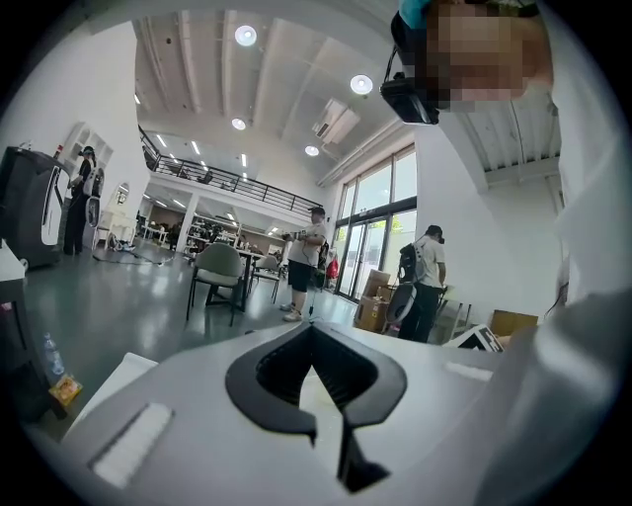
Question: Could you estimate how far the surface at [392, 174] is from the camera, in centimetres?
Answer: 379.7 centimetres

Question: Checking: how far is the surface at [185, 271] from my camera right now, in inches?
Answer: 106.8 inches

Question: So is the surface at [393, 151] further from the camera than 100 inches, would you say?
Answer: yes

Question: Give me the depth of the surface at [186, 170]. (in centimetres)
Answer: 493.0 centimetres

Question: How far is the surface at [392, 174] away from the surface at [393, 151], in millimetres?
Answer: 853 millimetres

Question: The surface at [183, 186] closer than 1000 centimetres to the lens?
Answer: yes

